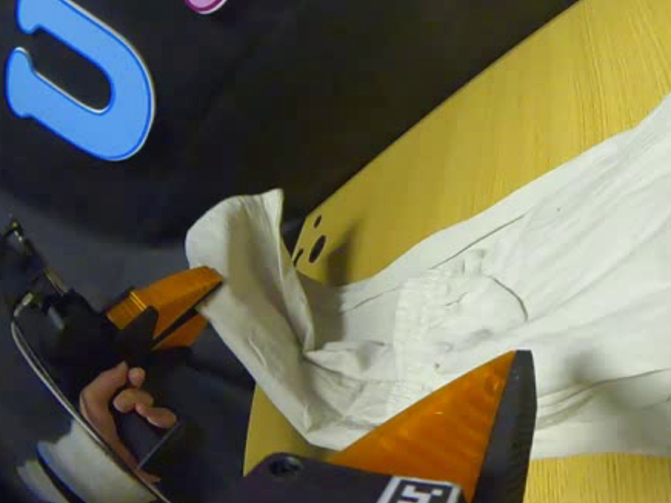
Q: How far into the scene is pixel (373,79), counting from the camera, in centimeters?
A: 60.4 cm.
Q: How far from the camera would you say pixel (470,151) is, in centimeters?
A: 49.5 cm.
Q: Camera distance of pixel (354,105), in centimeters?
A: 64.7 cm.
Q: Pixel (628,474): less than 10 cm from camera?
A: No.
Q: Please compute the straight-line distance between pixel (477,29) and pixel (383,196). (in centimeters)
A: 26.9 cm.
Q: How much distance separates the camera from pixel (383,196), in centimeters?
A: 64.9 cm.
